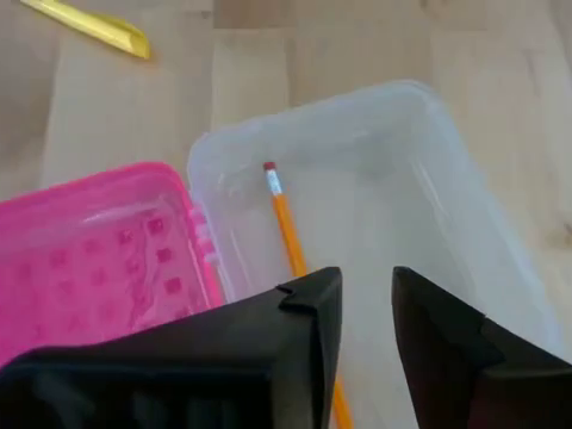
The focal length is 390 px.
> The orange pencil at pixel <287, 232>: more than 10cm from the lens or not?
yes
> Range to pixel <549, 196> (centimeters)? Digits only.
21.6
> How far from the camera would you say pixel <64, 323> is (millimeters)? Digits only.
198
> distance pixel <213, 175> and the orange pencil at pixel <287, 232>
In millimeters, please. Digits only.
48
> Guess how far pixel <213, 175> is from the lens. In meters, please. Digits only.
0.198
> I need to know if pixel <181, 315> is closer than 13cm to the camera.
no
